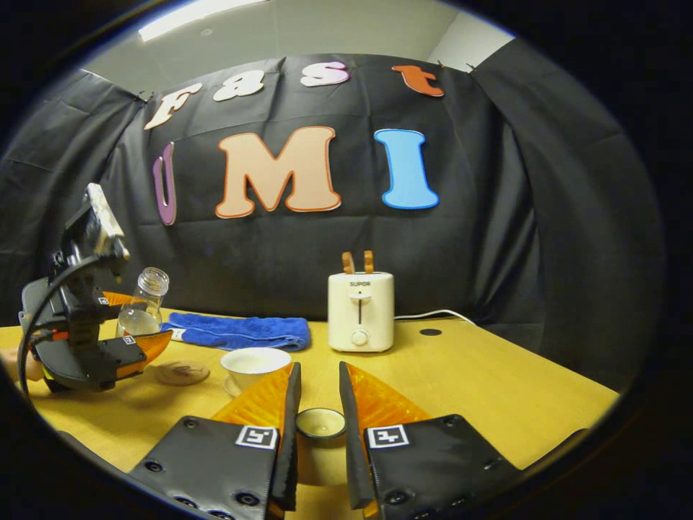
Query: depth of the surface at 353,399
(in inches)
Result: 3.6 inches.
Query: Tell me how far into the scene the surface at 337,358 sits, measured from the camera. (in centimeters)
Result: 39.7 centimeters.
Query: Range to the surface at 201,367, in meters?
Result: 0.286 meters.
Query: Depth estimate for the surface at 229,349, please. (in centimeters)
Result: 39.1 centimeters.
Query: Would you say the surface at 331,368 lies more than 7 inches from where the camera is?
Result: Yes.
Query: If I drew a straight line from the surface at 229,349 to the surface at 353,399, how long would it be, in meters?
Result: 0.406 meters.
